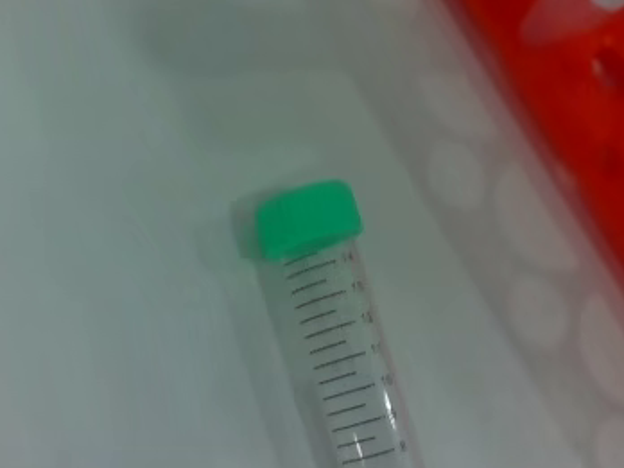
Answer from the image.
need distance the spot at pixel (280, 90) to the spot at pixel (45, 119)
Answer in mm. No need to be exact.
roughly 54 millimeters
What's the camera depth reading for the round green cap located at (309, 221) in mm? No need to be exact.
roughly 209 millimeters
How far is the round green cap located at (309, 221) from the spot at pixel (275, 38) in mm? No need to be exact.
roughly 50 millimeters
